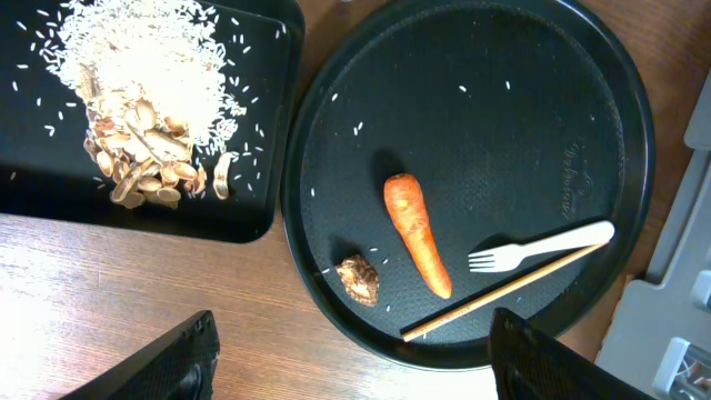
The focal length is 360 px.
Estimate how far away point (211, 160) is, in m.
0.298
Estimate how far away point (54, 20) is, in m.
0.260
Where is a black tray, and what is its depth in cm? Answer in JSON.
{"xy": [524, 149], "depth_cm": 34.6}
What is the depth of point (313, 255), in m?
0.328
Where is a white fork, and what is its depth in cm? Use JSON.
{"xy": [497, 260], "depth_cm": 35.3}
